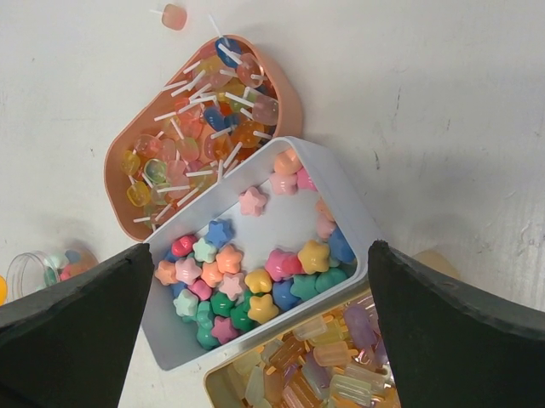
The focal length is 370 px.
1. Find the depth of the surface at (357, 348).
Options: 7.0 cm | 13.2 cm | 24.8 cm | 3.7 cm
24.8 cm
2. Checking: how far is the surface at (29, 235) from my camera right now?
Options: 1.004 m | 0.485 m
0.485 m
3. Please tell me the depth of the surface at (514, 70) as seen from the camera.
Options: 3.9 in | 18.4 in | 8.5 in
8.5 in
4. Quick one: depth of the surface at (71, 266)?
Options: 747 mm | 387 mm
387 mm
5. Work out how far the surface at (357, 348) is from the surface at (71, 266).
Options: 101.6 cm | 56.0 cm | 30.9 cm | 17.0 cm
30.9 cm
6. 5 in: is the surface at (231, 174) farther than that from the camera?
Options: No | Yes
Yes
